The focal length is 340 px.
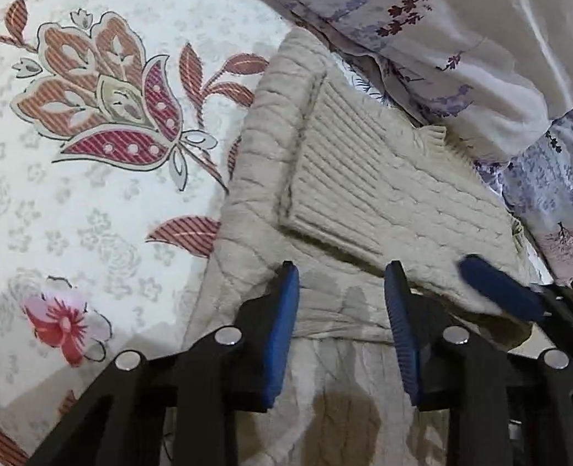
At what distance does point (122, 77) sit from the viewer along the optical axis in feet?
0.384

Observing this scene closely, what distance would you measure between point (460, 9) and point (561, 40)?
10.5cm

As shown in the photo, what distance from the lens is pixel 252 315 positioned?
9.5 cm

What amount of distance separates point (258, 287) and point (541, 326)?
15.8cm

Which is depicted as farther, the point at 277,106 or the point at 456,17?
the point at 456,17

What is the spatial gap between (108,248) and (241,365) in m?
0.056

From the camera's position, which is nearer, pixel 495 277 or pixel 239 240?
pixel 239 240

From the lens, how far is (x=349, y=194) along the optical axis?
0.157 metres

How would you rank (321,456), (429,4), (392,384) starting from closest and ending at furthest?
(321,456) < (392,384) < (429,4)

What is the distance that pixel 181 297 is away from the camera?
0.359 feet

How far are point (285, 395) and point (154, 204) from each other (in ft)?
0.264

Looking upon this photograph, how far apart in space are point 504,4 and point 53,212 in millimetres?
270

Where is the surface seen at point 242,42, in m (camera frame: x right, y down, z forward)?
(-0.028, -0.104, 0.167)

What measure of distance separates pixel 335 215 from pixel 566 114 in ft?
1.226

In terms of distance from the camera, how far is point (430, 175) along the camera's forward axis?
224 mm

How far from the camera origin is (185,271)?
11.4 cm

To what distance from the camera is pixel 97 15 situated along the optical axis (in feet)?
0.373

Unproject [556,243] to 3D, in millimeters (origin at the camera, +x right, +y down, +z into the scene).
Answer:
(417, 30, 412)

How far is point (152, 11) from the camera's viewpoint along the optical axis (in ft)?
0.436

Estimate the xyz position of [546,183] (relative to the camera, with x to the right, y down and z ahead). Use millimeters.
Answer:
(321, -54, 332)

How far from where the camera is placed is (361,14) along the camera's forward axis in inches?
7.47

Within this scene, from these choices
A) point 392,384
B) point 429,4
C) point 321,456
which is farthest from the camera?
point 429,4
